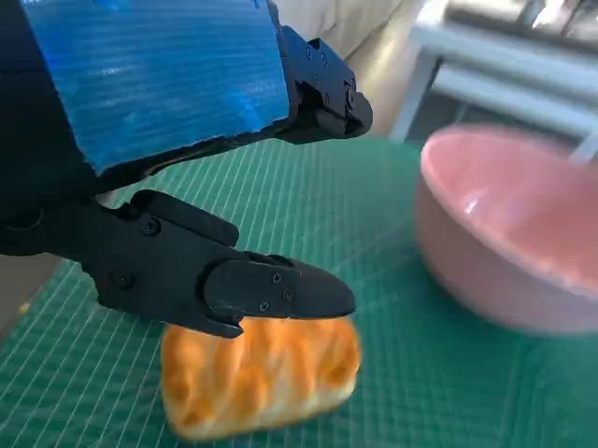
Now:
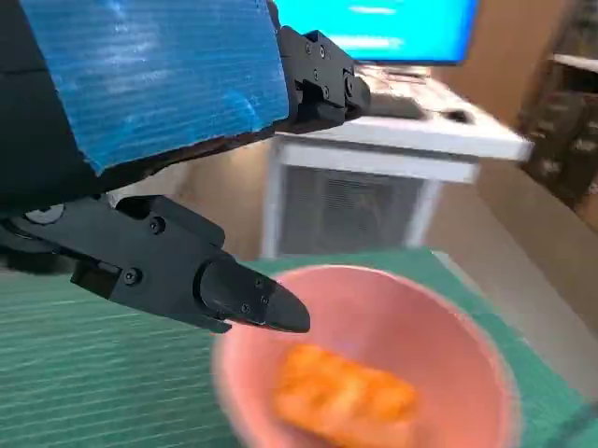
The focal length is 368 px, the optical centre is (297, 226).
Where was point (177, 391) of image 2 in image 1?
[363, 219]
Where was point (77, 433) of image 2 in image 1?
[290, 217]
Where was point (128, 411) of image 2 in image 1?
[326, 218]
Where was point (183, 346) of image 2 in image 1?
[367, 192]
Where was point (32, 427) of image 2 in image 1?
[259, 202]
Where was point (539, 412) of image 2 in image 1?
out of view
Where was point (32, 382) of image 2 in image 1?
[256, 177]
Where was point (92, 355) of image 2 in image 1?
[297, 175]
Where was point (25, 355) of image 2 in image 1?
[249, 159]
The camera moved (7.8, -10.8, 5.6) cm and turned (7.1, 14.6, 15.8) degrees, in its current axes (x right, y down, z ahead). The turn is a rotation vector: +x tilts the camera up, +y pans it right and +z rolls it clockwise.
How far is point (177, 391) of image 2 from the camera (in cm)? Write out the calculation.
Match in image 1: (363, 219)
Lens distortion: small
Without the rotation = (363, 219) rotated by (-7.1, -14.6, -15.8) degrees = (272, 259)
Shift in y = 259 - 391 = -132 px
Pixels from centre = 259 - 226 = 33 px
Depth = (focal length · move down - pixels from centre · move ahead) / shift = (368 · (-10.8) - 33 · 5.6) / (-132) = (-3974.4 - 184.8) / (-132) = -4159.2 / (-132) = 31.5 cm
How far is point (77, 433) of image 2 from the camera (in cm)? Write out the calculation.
Match in image 1: (290, 217)
Lens distortion: small
Without the rotation = (290, 217) rotated by (-7.1, -14.6, -15.8) degrees = (199, 279)
Shift in y = 279 - 433 = -154 px
Pixels from centre = 279 - 226 = 53 px
Depth = (focal length · move down - pixels from centre · move ahead) / shift = (368 · (-10.8) - 53 · 5.6) / (-154) = (-3974.4 - 296.8) / (-154) = -4271.2 / (-154) = 27.7 cm
